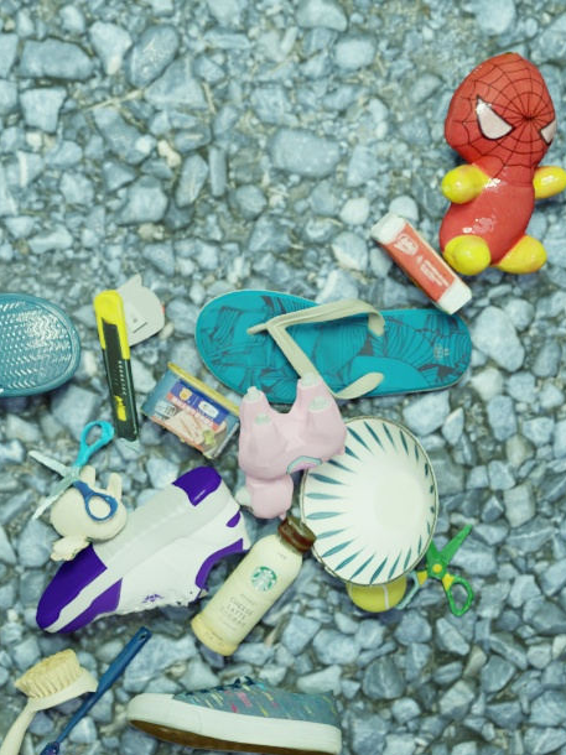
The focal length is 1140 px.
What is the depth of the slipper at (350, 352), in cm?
118.0
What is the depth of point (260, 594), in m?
1.179
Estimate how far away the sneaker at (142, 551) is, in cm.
119.1
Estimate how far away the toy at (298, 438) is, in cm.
116.5
